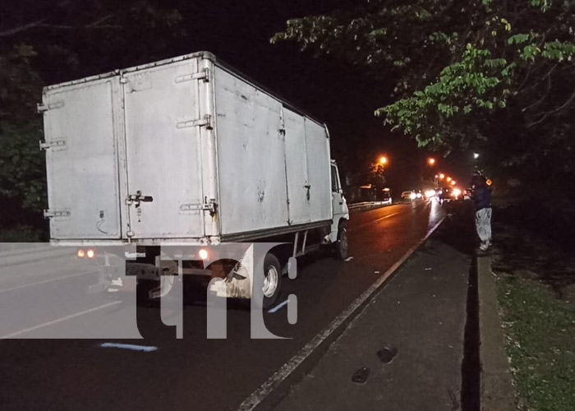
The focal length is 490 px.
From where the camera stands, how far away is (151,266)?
641 cm

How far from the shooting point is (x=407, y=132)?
638 cm

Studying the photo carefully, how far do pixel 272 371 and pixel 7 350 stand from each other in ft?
9.63

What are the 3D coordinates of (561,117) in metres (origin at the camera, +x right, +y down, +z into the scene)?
(5.47, -1.75, 9.86)

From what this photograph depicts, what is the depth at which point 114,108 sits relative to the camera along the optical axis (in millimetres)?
6371

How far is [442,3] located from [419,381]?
4.16 m

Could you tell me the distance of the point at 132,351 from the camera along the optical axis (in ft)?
17.4

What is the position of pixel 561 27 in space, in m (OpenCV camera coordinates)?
(2.93, -1.91, 5.29)

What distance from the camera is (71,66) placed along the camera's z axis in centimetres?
1511

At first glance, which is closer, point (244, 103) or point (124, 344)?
point (124, 344)

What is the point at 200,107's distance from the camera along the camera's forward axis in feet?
19.2

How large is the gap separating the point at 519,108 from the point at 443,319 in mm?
5378

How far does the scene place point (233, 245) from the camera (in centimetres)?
643

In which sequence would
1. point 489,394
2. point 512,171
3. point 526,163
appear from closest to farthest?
point 489,394 → point 526,163 → point 512,171

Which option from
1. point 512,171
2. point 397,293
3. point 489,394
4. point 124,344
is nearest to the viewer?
point 489,394

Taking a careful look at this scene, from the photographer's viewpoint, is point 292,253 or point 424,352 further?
point 292,253

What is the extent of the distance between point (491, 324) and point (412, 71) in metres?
3.49

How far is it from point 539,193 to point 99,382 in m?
24.4

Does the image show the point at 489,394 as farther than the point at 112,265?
No

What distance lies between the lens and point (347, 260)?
38.3ft

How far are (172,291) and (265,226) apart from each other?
188 centimetres

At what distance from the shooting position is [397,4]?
6.08 m

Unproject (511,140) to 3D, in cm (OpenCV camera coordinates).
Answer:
(880, -253, 1942)
